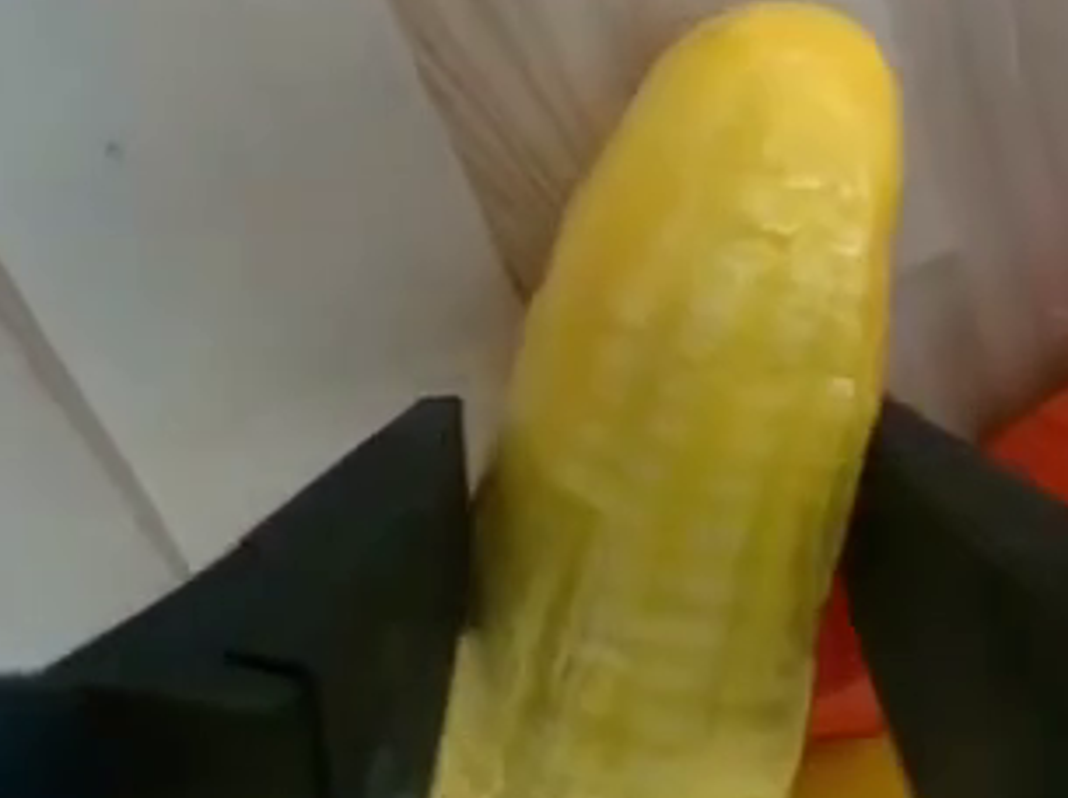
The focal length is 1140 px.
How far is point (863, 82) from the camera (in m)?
0.091
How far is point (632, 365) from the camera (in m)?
0.089
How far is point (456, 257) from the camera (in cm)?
11.2
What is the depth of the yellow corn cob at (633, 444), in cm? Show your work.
True size ~ 2.9 cm
Edge pixels: (508, 416), (850, 493)
Size in pixels = sqrt((850 - 508)**2 + (493 - 416)**2) = 351 px
Depth = focal length * true size / size in pixels = 1140 * 2.9 / 351 = 9.4 cm
